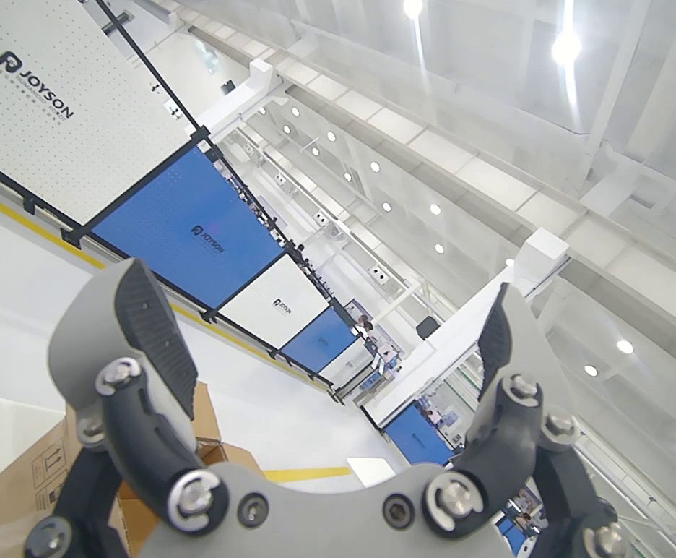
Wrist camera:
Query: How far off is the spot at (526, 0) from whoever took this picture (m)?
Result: 6.54
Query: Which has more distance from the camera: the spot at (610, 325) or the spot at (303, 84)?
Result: spot at (303, 84)
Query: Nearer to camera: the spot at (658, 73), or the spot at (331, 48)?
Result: spot at (658, 73)
